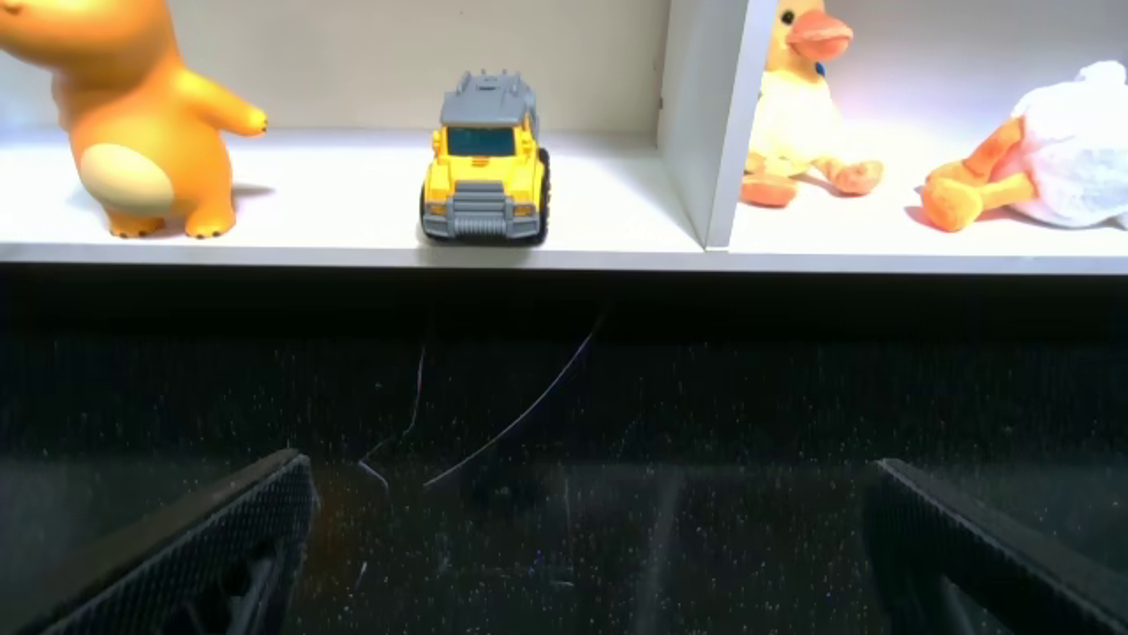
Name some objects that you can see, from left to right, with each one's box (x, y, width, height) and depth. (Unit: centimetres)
1. orange dinosaur figurine: [0, 0, 268, 238]; 26.7 cm
2. yellow toy truck: [419, 71, 131, 172]; 26.6 cm
3. yellow duck plush toy: [742, 0, 141, 206]; 35.5 cm
4. white plush toy: [922, 62, 206, 169]; 29.5 cm

